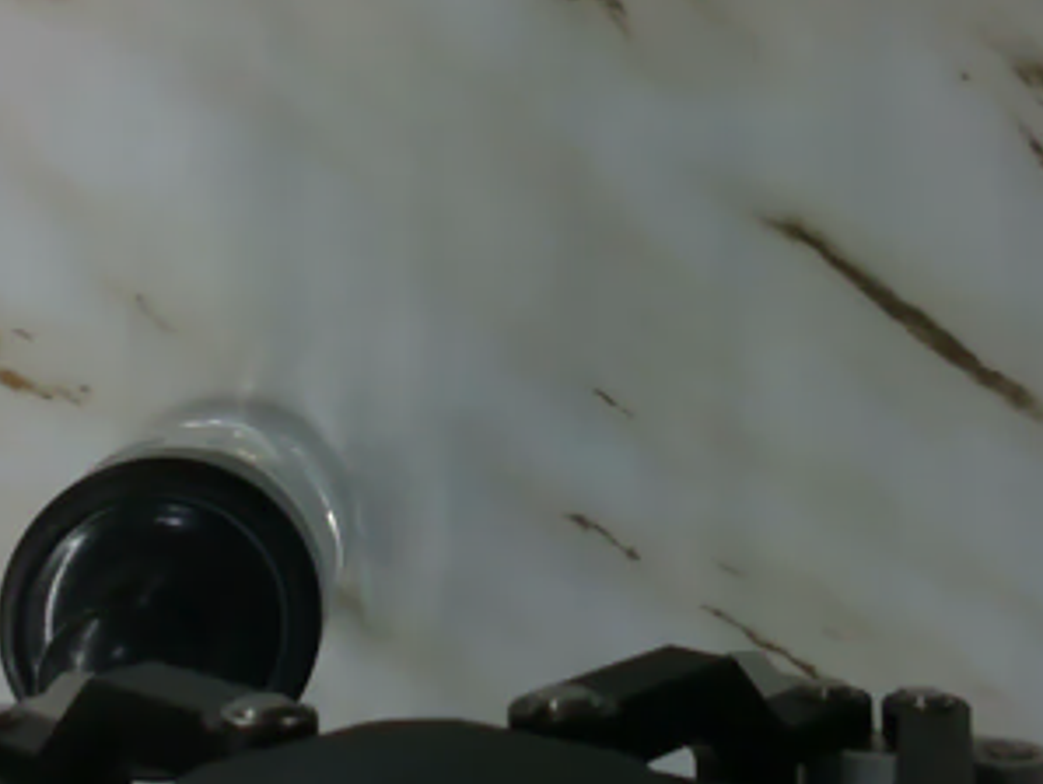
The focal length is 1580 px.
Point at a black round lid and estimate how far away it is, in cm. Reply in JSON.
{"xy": [162, 561], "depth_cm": 30.9}
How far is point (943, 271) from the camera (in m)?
0.434
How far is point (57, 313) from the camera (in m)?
0.428
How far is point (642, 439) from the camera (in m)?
0.432
